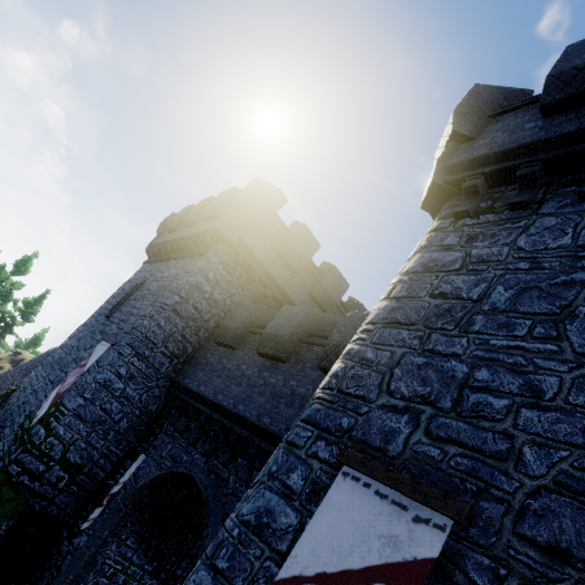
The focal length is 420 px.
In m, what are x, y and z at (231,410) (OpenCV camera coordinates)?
(-1.77, 3.37, 11.76)

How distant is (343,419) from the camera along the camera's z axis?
6.05 metres

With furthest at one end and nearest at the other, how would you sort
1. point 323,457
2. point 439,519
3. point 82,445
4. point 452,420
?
point 82,445
point 323,457
point 452,420
point 439,519

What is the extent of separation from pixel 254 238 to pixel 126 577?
1262 centimetres

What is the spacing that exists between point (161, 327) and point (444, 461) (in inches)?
499

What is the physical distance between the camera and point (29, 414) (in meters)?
15.6

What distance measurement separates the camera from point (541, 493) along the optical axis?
157 inches

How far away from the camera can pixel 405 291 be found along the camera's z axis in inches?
293

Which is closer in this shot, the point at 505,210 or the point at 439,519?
the point at 439,519

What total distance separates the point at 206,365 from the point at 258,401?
13.4ft

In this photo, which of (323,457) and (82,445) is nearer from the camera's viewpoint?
(323,457)

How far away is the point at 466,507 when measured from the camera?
4081 millimetres

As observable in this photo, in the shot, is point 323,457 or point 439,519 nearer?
point 439,519

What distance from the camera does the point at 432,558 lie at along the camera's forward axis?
401 centimetres

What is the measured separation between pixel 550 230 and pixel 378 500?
4684 millimetres

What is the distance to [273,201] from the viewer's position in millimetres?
17384

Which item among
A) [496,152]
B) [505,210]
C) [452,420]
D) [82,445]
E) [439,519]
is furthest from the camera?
[82,445]

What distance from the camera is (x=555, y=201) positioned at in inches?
272

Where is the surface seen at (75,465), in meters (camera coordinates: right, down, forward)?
(-7.46, 5.93, 13.75)

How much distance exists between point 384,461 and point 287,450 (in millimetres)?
1629

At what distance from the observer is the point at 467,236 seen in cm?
757

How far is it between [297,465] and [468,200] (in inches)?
229

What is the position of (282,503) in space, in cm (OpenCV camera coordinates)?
(-16, 283, 555)
